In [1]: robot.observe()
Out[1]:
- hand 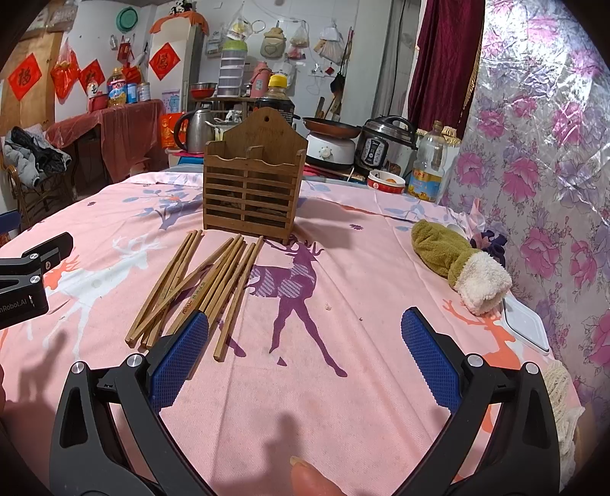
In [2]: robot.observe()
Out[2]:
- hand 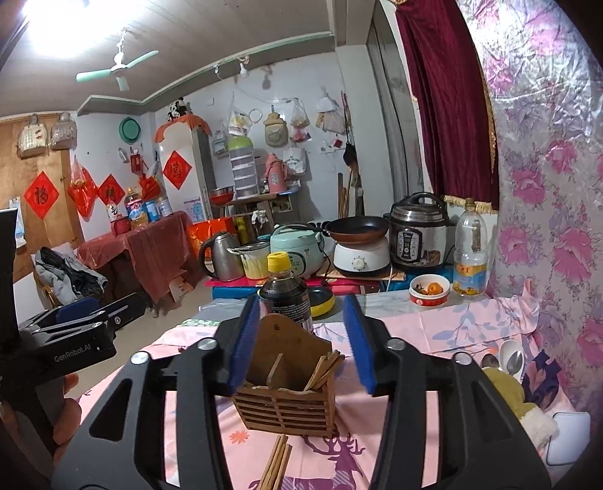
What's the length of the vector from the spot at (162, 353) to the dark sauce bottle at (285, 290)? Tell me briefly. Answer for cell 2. Around 458 mm, point to point.
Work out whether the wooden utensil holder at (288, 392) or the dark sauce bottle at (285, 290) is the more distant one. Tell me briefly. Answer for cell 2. The dark sauce bottle, I'd say.
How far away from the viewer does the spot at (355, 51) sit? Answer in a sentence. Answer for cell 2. I'd estimate 1654 mm.
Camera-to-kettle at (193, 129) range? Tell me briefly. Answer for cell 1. Estimated at 916 mm.
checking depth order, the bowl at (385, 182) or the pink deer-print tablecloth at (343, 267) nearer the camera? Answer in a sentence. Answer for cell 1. That's the pink deer-print tablecloth.
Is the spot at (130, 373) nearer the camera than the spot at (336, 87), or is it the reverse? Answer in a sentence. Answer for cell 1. The spot at (130, 373) is closer to the camera.
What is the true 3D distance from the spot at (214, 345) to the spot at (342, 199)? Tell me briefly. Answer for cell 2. Roughly 2344 mm in a straight line.
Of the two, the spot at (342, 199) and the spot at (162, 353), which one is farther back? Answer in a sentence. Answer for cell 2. The spot at (342, 199) is more distant.
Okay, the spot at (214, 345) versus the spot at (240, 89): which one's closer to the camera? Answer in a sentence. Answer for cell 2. The spot at (214, 345) is the nearer one.
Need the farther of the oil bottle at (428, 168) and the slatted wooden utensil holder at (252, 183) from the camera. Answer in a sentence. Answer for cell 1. The oil bottle is deeper.
